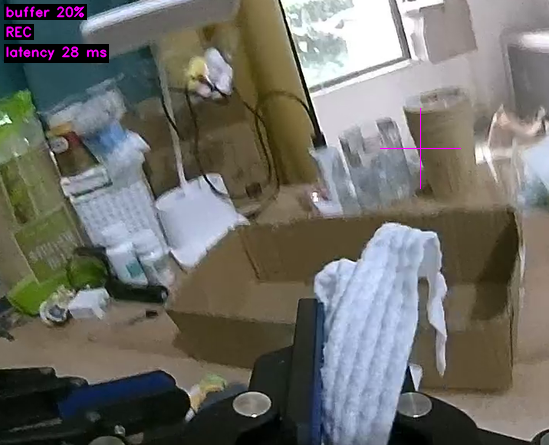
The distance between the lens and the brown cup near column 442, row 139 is 46 cm.
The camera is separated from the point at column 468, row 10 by 224 cm.
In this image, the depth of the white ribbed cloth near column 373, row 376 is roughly 9 cm.
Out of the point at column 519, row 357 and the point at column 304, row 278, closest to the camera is the point at column 519, row 357.
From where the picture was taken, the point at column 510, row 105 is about 245 cm away.
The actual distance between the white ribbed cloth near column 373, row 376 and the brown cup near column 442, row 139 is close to 42 cm.
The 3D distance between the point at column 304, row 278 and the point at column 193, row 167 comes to 24 cm.
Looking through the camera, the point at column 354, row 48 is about 243 cm away.
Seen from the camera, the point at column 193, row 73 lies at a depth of 61 cm.
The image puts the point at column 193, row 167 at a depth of 60 cm.
